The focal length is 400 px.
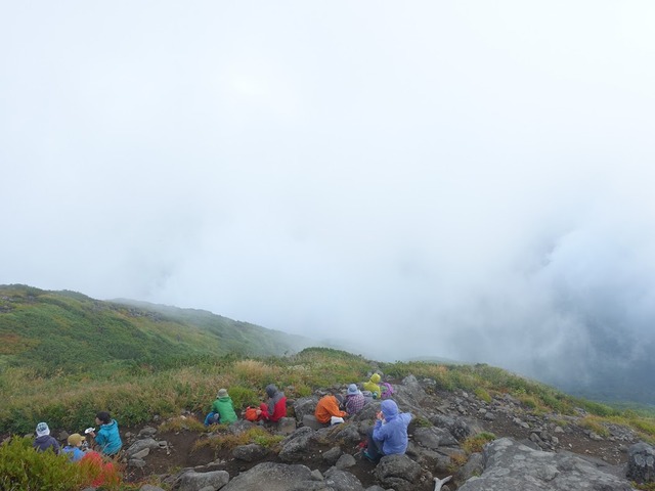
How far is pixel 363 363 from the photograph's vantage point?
27.8 m

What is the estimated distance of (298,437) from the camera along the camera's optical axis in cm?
1053

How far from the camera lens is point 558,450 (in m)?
14.7

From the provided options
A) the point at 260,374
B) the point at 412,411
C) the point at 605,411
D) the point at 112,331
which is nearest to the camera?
the point at 412,411

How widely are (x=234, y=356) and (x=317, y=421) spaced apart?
1240cm

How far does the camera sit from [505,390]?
78.0 ft

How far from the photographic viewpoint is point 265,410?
14.0 metres

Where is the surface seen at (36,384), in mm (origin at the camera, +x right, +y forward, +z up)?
(-14701, 20422, -7002)

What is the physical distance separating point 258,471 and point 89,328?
39741 mm

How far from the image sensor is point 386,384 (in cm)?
1853

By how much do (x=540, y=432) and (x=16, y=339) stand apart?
3605cm

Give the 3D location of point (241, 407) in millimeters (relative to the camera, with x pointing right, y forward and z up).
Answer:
(-3257, 15234, -6110)

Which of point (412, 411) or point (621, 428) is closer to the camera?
point (412, 411)

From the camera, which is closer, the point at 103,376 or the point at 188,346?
the point at 103,376

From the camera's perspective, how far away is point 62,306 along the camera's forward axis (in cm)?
4719

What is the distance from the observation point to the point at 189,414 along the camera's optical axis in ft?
47.8

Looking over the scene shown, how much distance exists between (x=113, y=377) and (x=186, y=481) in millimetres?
14414

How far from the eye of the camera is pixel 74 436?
10.4 metres

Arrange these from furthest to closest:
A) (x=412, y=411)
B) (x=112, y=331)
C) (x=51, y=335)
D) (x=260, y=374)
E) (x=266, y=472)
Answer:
(x=112, y=331)
(x=51, y=335)
(x=260, y=374)
(x=412, y=411)
(x=266, y=472)

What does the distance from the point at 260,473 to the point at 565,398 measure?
947 inches

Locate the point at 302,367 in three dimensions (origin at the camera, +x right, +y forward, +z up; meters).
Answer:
(-1.38, 22.30, -6.74)

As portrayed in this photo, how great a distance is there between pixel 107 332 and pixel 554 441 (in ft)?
135

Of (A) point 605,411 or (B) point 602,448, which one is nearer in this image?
(B) point 602,448
